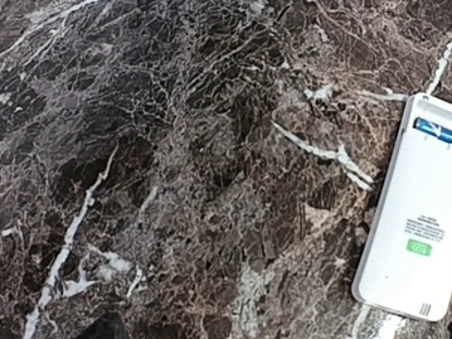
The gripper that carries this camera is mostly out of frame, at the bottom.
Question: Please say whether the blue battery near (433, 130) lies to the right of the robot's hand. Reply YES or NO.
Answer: YES.

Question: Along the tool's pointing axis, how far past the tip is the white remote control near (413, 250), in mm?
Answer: 108 millimetres.

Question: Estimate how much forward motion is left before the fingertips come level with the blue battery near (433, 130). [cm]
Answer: 16.8 centimetres.

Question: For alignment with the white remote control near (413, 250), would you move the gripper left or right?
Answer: Right.

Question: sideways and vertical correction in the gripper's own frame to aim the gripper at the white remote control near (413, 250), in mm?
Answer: Right 69 millimetres / down 74 millimetres.

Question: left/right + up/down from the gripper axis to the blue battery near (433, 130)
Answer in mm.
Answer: Right 92 millimetres / down 31 millimetres.

